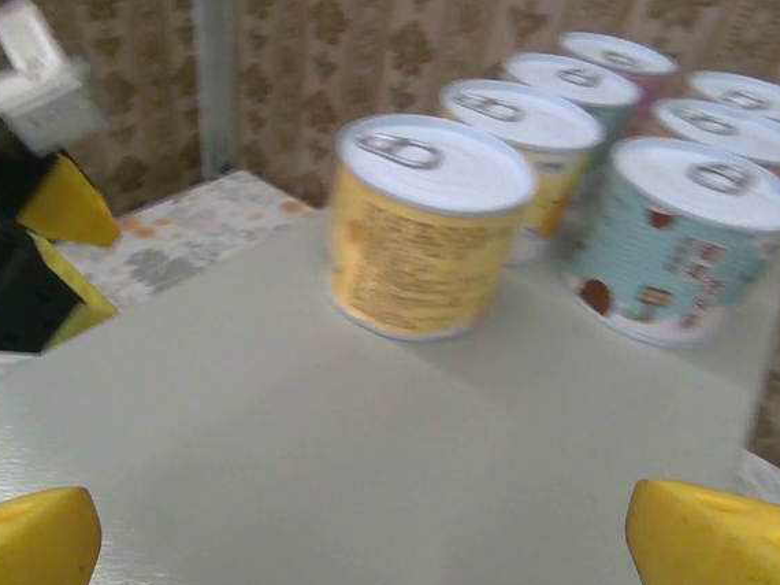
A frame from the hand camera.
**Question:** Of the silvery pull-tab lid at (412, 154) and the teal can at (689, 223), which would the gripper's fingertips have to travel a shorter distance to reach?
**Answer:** silvery pull-tab lid

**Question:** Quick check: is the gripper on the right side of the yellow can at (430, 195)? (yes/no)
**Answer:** no

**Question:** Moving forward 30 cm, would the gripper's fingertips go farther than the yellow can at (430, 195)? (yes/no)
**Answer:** yes

